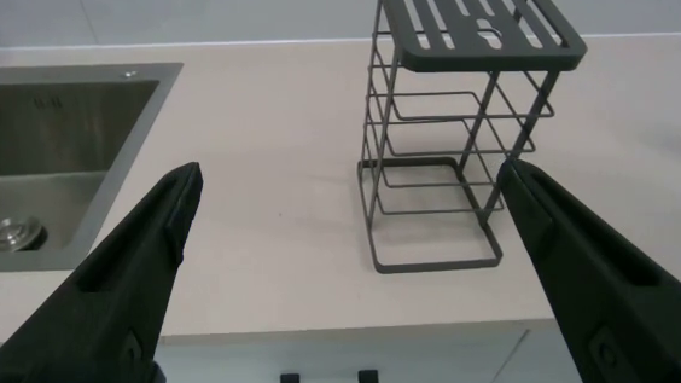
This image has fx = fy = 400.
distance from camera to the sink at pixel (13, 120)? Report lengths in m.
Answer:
0.601
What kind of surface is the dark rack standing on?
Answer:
A pale countertop
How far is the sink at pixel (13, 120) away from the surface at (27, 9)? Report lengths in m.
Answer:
0.195
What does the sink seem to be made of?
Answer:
Stainless steel
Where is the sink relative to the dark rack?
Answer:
The sink is set into the counter to the left of the rack.
